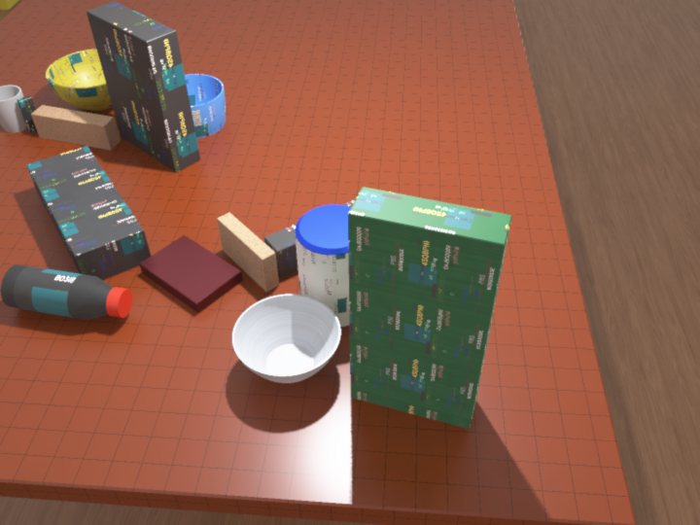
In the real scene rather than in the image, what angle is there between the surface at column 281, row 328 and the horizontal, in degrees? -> 54
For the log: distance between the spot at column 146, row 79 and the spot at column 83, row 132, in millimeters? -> 171
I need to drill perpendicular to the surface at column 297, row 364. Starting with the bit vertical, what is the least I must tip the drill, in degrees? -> 0
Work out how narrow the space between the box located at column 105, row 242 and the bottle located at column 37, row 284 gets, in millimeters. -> 11
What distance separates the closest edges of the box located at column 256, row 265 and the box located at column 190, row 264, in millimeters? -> 10
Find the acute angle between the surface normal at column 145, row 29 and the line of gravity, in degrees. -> 0
